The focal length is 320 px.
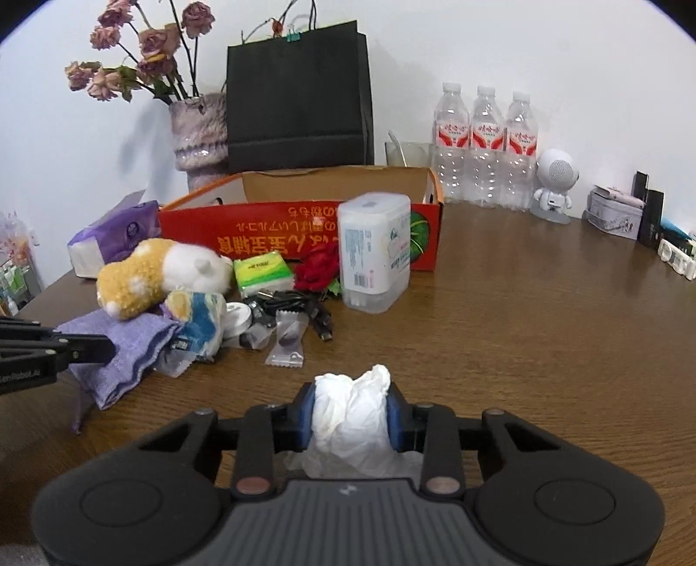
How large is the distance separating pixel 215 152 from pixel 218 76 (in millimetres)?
209

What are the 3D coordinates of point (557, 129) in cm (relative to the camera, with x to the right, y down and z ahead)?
(39.1, -34.8, 44.4)

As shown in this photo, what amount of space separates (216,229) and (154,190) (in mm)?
593

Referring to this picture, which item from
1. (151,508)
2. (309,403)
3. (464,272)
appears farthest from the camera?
(464,272)

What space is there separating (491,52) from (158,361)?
67.0cm

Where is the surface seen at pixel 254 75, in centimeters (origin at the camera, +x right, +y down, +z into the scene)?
(-16.4, -41.1, 43.0)

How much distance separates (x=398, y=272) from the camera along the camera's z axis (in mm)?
259

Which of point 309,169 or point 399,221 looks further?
point 309,169

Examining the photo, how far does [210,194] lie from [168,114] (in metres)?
0.415

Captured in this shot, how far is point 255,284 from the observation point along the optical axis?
0.884ft

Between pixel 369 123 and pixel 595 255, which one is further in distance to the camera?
pixel 369 123

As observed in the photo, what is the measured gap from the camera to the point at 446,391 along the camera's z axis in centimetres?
18.6

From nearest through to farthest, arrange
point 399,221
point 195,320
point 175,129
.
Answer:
point 195,320 < point 399,221 < point 175,129

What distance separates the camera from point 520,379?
0.187 metres

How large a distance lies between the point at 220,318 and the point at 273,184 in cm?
37.6

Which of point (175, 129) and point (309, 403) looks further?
point (175, 129)

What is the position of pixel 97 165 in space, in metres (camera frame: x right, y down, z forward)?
(-0.788, -0.463, 0.698)

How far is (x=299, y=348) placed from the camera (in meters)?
0.214

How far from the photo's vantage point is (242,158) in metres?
0.510

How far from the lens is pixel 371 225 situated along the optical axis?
8.69 inches

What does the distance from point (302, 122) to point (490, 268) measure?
377 millimetres

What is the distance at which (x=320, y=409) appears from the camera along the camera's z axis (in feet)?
0.375

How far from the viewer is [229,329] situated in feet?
0.736
